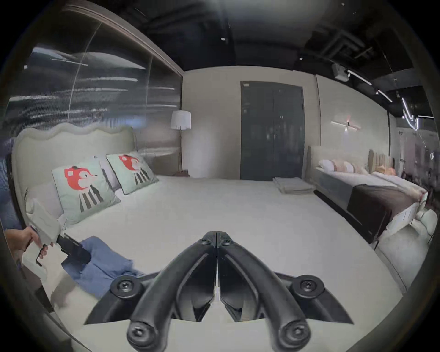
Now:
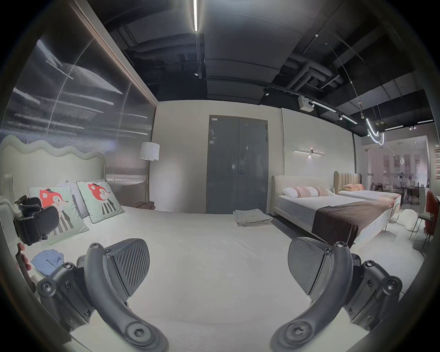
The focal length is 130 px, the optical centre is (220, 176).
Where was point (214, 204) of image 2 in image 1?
[249, 174]
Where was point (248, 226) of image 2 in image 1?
[291, 194]
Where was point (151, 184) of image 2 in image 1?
[184, 153]
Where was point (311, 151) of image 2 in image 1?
[348, 124]
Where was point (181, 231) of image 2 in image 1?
[222, 197]
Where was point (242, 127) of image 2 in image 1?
[276, 93]
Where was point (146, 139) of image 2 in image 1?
[175, 109]
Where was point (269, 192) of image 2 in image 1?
[305, 164]
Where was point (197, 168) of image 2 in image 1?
[231, 135]
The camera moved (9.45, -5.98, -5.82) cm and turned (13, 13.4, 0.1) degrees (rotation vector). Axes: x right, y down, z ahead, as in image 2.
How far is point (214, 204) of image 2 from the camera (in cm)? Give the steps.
Match in image 1: (249, 174)
Lens distortion: small
Without the rotation = (249, 174) rotated by (-13, -13.4, -0.1) degrees = (218, 204)
Shift in x = 218 - 214 = 4 px, too small to triangulate
Depth by eye: about 289.5 cm
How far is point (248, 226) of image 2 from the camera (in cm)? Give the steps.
Match in image 1: (291, 194)
Lens distortion: too large to triangulate
Depth by eye: about 98.5 cm
